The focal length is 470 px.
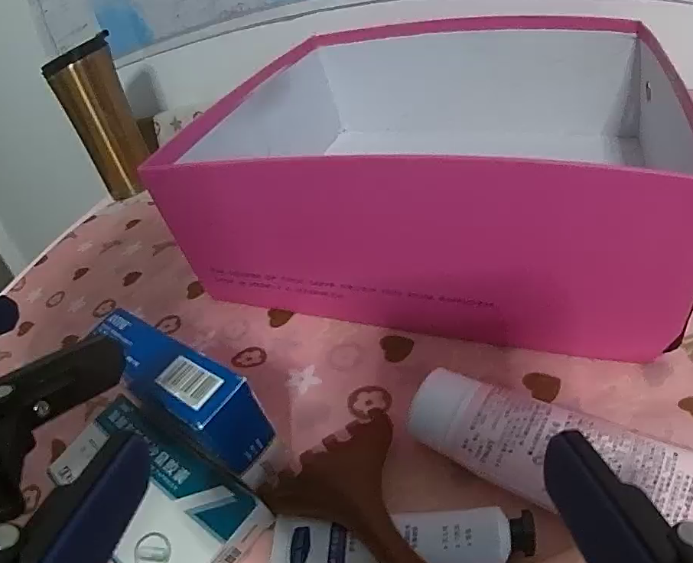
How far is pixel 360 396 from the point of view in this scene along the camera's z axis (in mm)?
224

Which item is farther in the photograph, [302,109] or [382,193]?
[302,109]

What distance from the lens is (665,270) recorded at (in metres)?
0.154

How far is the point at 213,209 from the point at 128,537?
169 millimetres

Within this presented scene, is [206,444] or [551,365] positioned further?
[551,365]

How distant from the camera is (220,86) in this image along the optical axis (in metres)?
0.520

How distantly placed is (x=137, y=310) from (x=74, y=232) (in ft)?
0.706

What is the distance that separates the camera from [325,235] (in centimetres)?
22.2

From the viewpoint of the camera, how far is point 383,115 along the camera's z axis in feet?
1.393

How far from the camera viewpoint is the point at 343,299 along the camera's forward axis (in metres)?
0.251

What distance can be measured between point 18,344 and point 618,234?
1.395 feet

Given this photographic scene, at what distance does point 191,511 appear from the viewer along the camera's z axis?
0.565ft

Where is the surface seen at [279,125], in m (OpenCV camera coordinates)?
(-0.054, -0.128, 0.368)

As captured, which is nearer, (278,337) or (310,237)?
(310,237)

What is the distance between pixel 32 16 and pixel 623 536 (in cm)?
88.8

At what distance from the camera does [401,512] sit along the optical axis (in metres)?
0.172

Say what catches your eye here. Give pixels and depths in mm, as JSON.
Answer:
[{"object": "pink box", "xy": [440, 252], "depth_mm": 199}, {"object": "brown comb", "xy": [402, 558], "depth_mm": 133}]

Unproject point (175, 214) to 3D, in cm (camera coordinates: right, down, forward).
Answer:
(-9.9, -4.0, 26.1)
